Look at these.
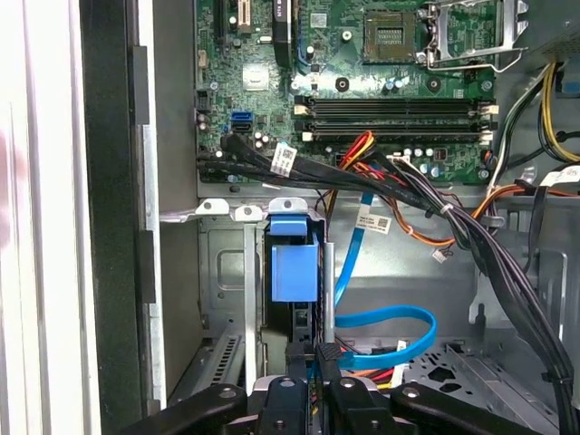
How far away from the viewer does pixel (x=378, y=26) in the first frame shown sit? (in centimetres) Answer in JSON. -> {"answer_cm": 28.8}
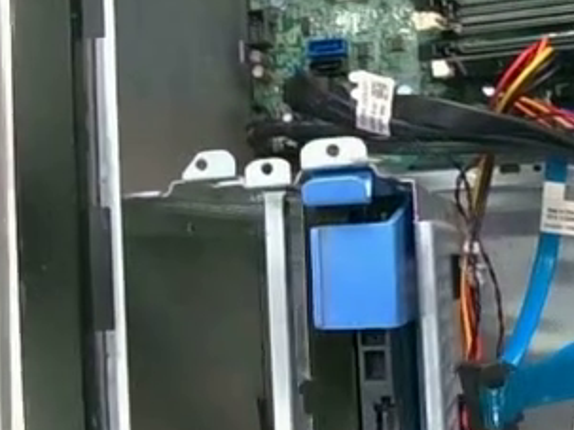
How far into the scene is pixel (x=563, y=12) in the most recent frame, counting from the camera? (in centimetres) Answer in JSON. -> {"answer_cm": 29.8}
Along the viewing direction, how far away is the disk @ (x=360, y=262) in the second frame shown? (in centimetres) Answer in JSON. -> {"answer_cm": 18.8}
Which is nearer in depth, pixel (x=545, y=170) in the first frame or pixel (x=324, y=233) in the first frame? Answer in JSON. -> {"answer": "pixel (x=324, y=233) in the first frame"}
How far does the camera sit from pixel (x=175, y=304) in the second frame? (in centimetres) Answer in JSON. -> {"answer_cm": 27.0}
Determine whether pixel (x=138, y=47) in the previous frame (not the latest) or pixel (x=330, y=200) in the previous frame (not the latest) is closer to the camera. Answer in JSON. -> {"answer": "pixel (x=138, y=47) in the previous frame (not the latest)"}
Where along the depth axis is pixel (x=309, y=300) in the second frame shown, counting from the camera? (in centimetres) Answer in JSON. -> {"answer_cm": 19.6}
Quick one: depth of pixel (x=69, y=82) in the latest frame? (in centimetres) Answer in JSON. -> {"answer_cm": 19.8}
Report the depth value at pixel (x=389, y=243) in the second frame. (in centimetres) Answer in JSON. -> {"answer_cm": 18.6}
